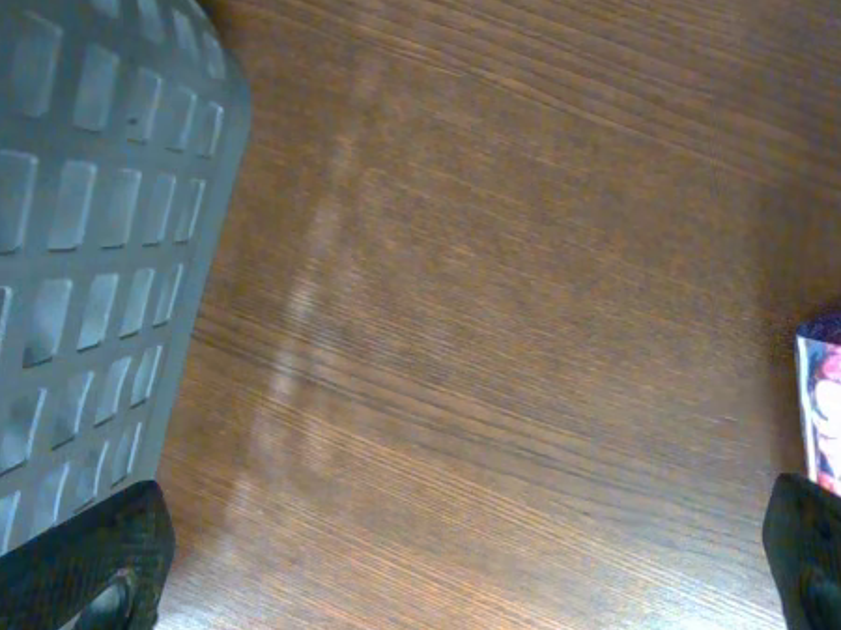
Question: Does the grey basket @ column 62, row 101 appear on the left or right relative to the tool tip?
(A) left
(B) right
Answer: A

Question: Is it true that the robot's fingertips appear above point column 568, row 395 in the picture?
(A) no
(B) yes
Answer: A

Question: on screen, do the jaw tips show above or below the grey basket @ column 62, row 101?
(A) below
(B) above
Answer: A

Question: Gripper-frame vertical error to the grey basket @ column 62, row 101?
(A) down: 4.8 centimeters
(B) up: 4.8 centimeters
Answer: B

